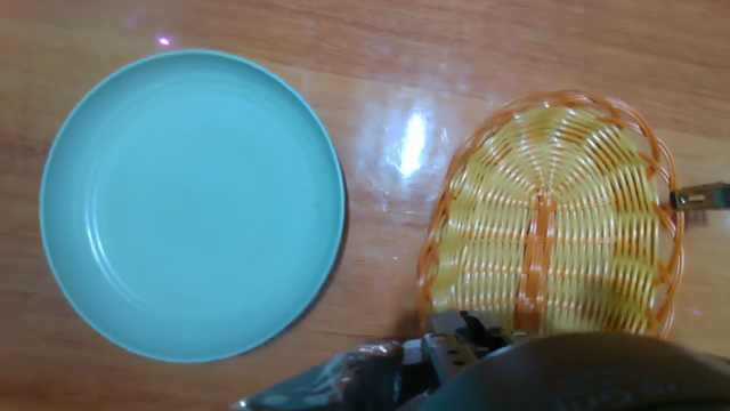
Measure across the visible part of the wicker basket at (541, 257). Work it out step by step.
Real size ≈ 14.2 cm
Edge pixels: (435, 209), (682, 216)
Size in the image = sqrt((682 - 435)^2 + (216 - 209)^2) = 247 px
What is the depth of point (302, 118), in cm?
33.7
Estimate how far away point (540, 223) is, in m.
0.335
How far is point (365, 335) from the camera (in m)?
0.349
